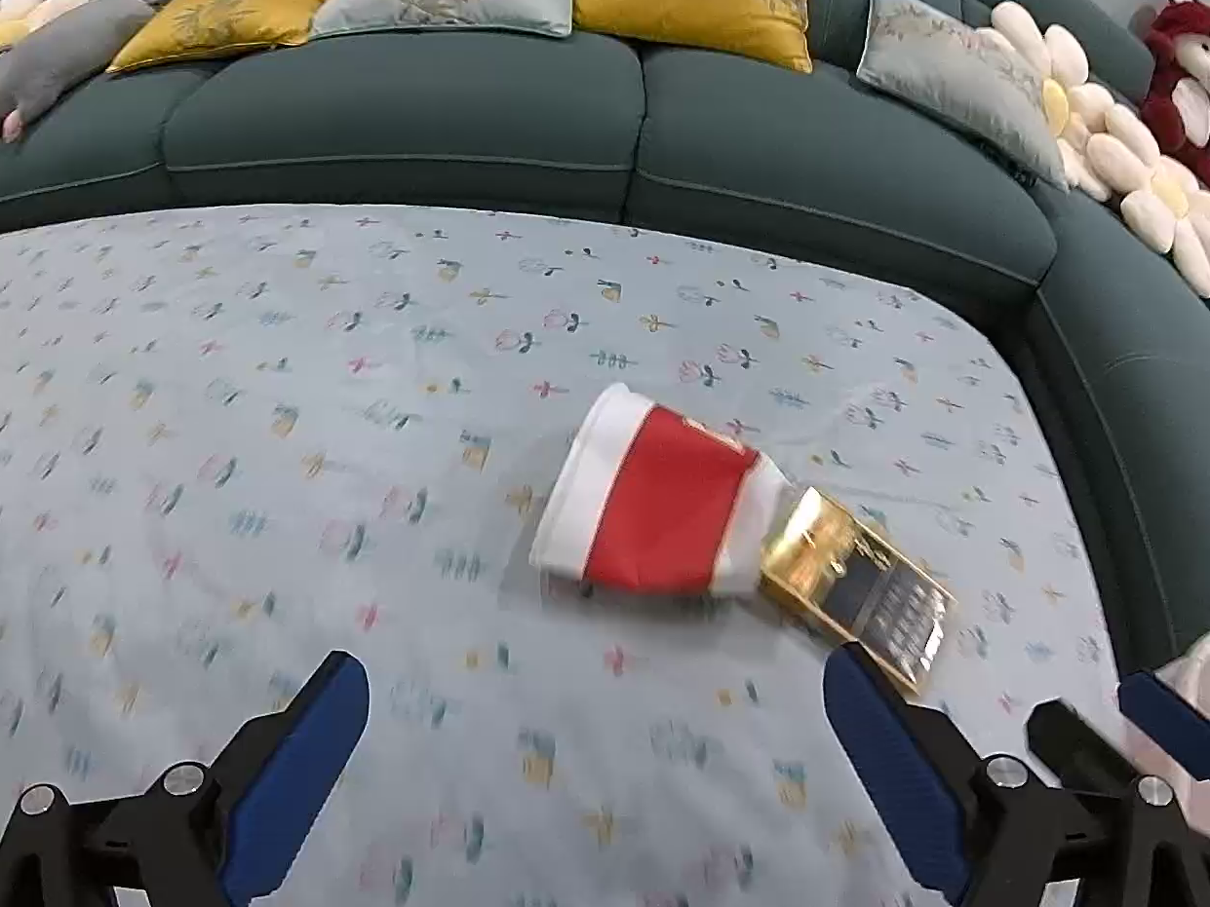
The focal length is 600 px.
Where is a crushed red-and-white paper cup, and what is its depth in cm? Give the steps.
Pixel: (662, 504)
Opposite edges: (561, 470), (763, 539)
Size in pixels = sqrt((763 - 561)**2 + (539 - 470)**2) = 213 px
Physical size ~ 7.9 cm
Depth = focal length * physical size / size in pixels = 600 * 7.9 / 213 = 22.3 cm
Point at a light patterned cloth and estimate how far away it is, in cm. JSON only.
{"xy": [141, 465], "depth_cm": 23.2}
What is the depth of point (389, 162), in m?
0.649
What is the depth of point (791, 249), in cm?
75.1
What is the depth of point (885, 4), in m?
0.773
